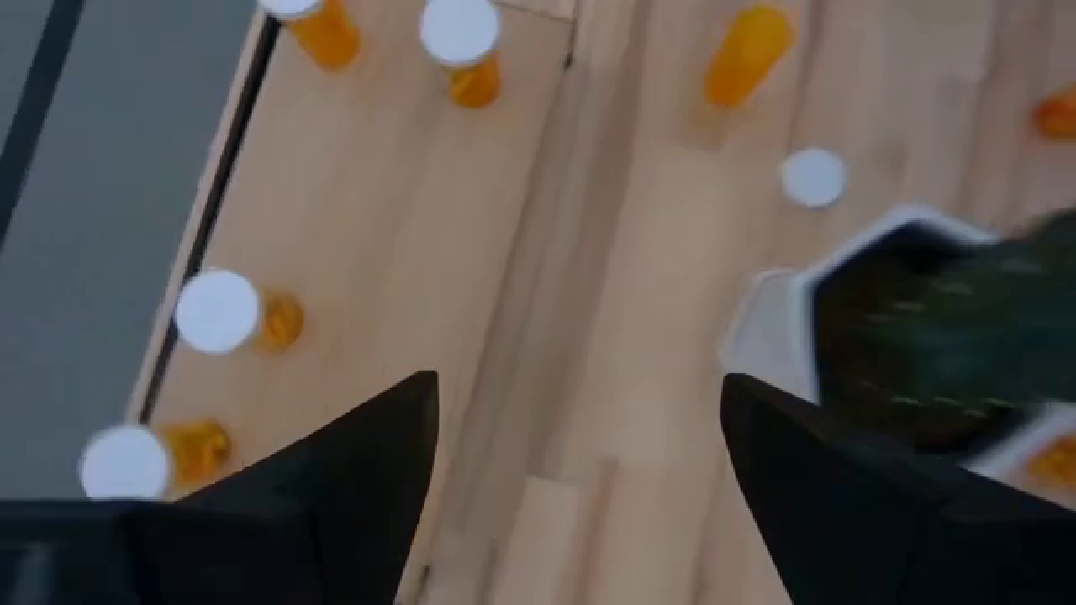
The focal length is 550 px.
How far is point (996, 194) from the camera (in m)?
0.41
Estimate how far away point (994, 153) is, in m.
0.41
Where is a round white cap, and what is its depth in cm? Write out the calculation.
Position in the image: (464, 26)
Endpoints: (421, 33), (498, 33)
Apparent size = 498 - 421 = 77 px
True size ≈ 4.3 cm
Depth = focal length × true size / apparent size = 550 × 4.3 / 77 = 30.7 cm
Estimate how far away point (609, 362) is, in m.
0.40
